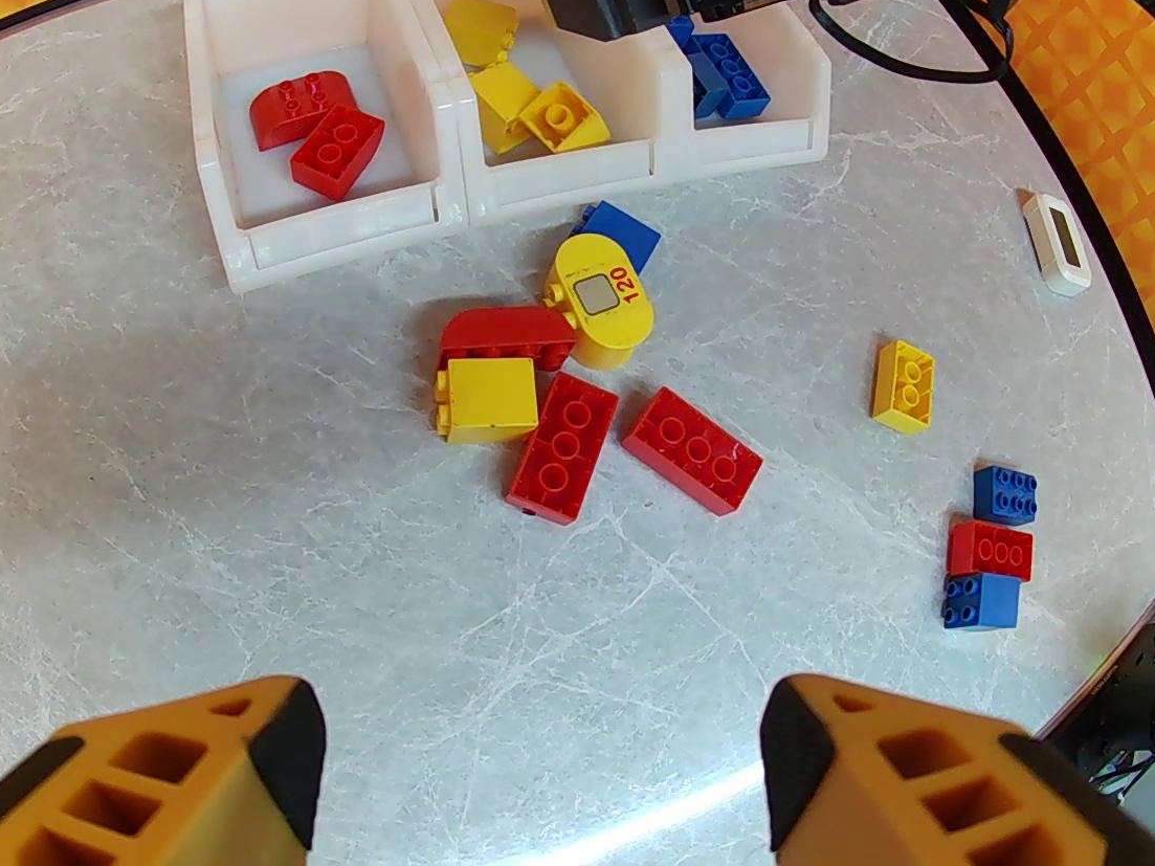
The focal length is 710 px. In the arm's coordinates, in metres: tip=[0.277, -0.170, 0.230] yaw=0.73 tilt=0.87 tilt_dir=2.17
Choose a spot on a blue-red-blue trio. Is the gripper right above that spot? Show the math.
Blue-red-blue trio: pixel (990, 549)
Spot straight below the gripper: (413, 645)
Error right in the picture ~ 0.331 m
Error up in the picture ~ 0.023 m
Picture right, in the arm's axes = (cos(yaw), sin(yaw)) = (cos(0.73), sin(0.73)) = (0.745, 0.667)
Picture up, in the arm's axes = (-sin(yaw), cos(yaw)) = (-0.667, 0.745)
Move = error right * picture right + error up * picture up = 0.331 * (0.745, 0.667) + 0.023 * (-0.667, 0.745) = (0.231, 0.238) m
New position = tip + move = (0.277, -0.170) + (0.231, 0.238) = (0.508, 0.068) m
Distance to move = sqrt(0.231**2 + 0.238**2) = 0.332 m
Lined up (within 0.02 m)? 0.332 >= 0.02, so no
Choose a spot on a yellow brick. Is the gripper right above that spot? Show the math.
Yellow brick: pixel (905, 385)
Spot straight below the gripper: (413, 645)
Error right in the picture ~ 0.273 m
Error up in the picture ~ 0.126 m
Picture right, in the arm's axes = (cos(yaw), sin(yaw)) = (cos(0.73), sin(0.73)) = (0.745, 0.667)
Picture up, in the arm's axes = (-sin(yaw), cos(yaw)) = (-0.667, 0.745)
Move = error right * picture right + error up * picture up = 0.273 * (0.745, 0.667) + 0.126 * (-0.667, 0.745) = (0.119, 0.276) m
New position = tip + move = (0.277, -0.170) + (0.119, 0.276) = (0.396, 0.106) m
Distance to move = sqrt(0.119**2 + 0.276**2) = 0.301 m
Lined up (within 0.02 m)? 0.301 >= 0.02, so no
